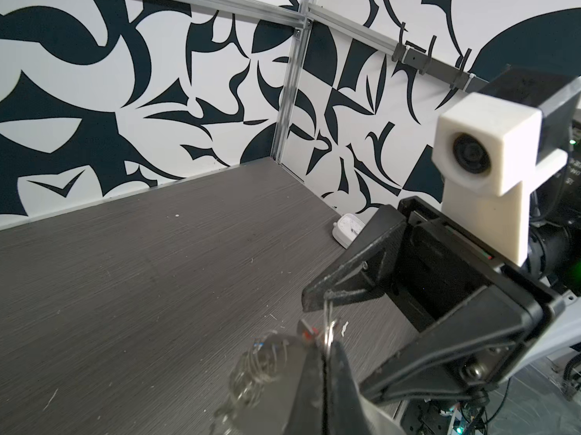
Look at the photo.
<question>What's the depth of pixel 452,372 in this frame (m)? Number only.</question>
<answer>0.132</answer>
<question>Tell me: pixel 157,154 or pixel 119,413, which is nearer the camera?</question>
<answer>pixel 119,413</answer>
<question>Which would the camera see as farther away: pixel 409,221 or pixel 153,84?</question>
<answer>pixel 153,84</answer>
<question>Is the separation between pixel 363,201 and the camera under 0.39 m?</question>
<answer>no</answer>
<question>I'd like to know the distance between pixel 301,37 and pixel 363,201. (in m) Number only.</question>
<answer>0.500</answer>
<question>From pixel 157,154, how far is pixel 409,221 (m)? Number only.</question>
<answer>0.694</answer>
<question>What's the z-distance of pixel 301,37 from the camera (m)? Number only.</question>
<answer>0.765</answer>
